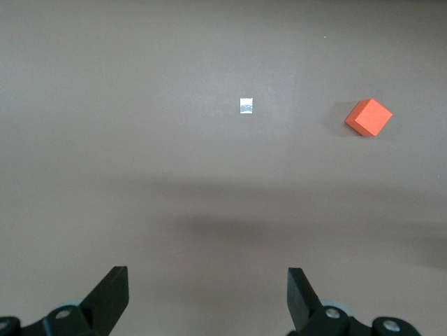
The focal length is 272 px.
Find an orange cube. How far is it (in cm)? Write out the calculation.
Position in the image: (368, 117)
Edges: (355, 107), (382, 129)
Size in pixels = sqrt((382 - 355)^2 + (129 - 107)^2) = 35 px
Physical size ≈ 6.2 cm
Depth = focal length * physical size / size in pixels = 272 * 6.2 / 35 = 48.2 cm
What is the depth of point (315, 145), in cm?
53.5
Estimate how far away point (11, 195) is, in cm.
57.1
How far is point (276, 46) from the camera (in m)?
0.509
